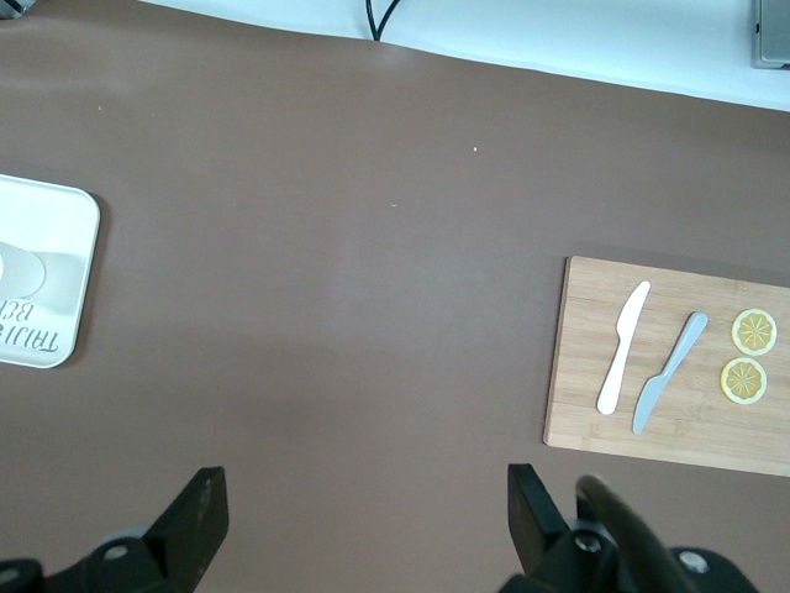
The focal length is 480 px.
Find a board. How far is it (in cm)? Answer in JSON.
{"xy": [695, 426], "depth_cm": 59.5}
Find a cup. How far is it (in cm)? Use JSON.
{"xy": [22, 272], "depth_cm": 57.6}
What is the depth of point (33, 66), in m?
0.588
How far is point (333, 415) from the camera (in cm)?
59.1
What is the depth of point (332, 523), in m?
0.586
